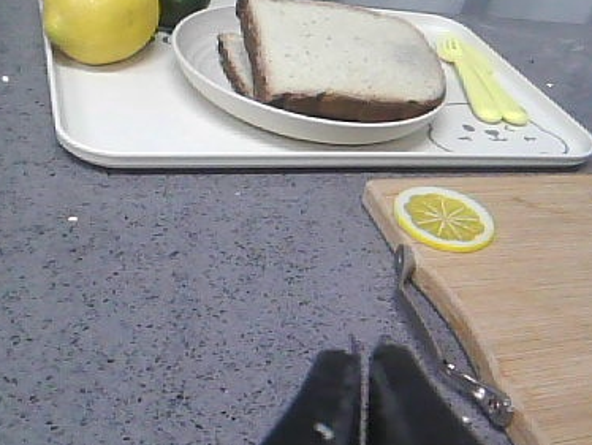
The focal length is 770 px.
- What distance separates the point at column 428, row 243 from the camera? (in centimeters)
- 40.4 centimeters
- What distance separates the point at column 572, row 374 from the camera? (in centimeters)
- 34.1 centimeters
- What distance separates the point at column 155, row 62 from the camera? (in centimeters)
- 56.3 centimeters
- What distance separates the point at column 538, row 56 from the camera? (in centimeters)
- 73.8 centimeters
